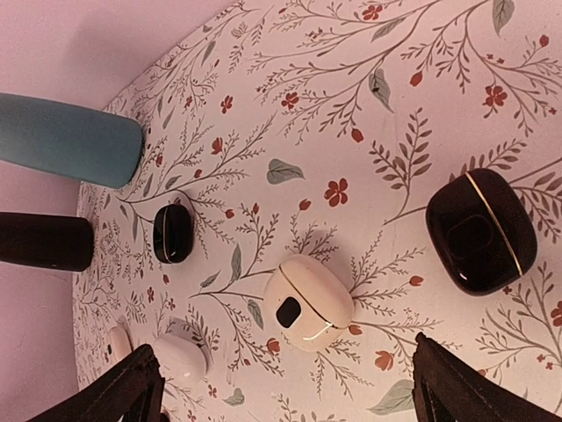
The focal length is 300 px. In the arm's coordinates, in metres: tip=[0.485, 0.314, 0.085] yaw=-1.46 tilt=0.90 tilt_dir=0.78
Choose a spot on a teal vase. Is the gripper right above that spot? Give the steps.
Teal vase: at (90, 145)
Spot straight below the gripper: (369, 326)
Error right in the picture ≈ -0.279 m
Error up in the picture ≈ 0.174 m
Picture right, in the arm's axes = (cos(yaw), sin(yaw)) = (cos(-1.46), sin(-1.46)) = (0.111, -0.994)
Picture up, in the arm's axes = (-sin(yaw), cos(yaw)) = (0.994, 0.111)
Move = error right * picture right + error up * picture up = -0.279 * (0.111, -0.994) + 0.174 * (0.994, 0.111) = (0.142, 0.297) m
New position = tip + move = (0.485, 0.314) + (0.142, 0.297) = (0.627, 0.611) m
Length of the move = sqrt(0.142^2 + 0.297^2) = 0.329 m
Lined up (within 0.02 m)? 0.329 >= 0.02, so no
